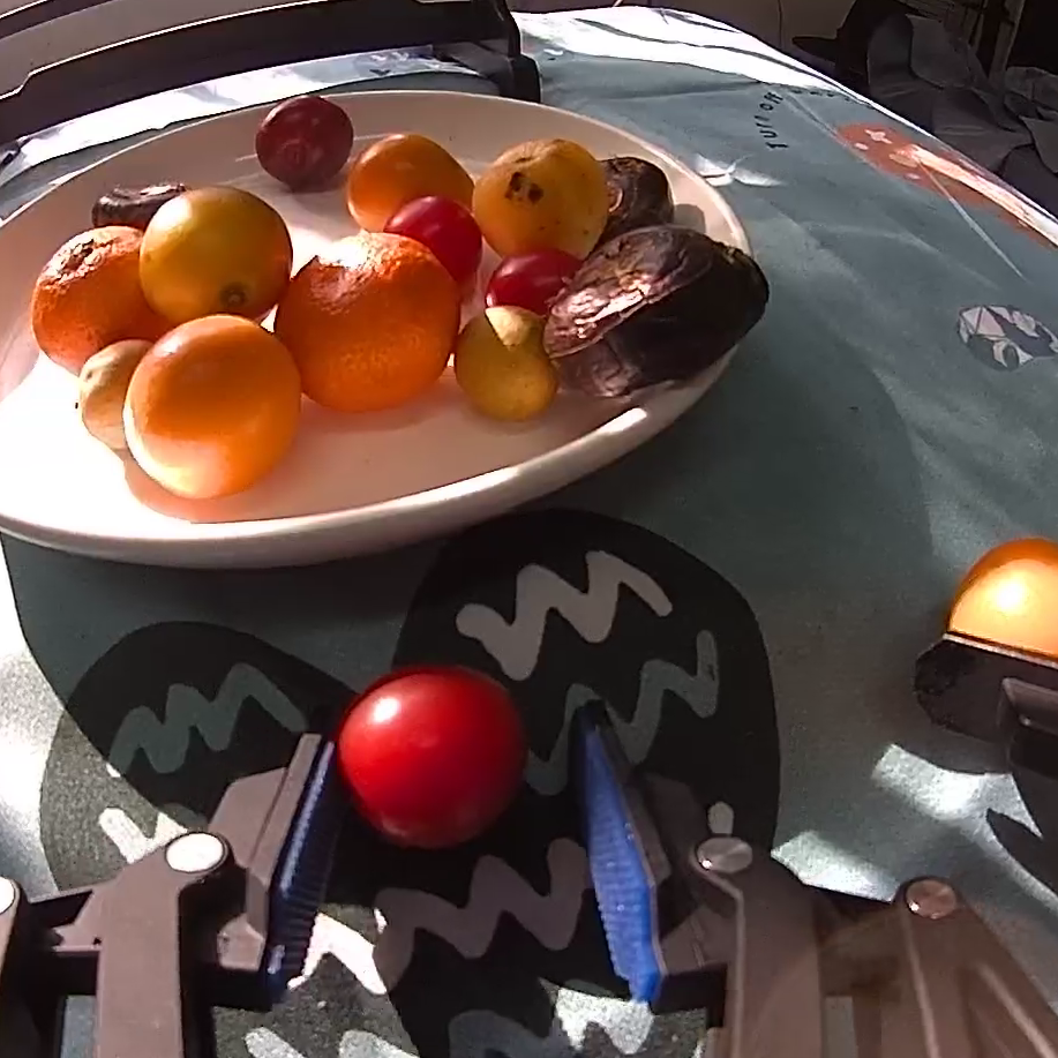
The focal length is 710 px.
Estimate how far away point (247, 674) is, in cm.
13.2
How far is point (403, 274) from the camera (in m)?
0.15
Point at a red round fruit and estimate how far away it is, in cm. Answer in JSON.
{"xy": [428, 773], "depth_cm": 10.0}
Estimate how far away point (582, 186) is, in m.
0.17
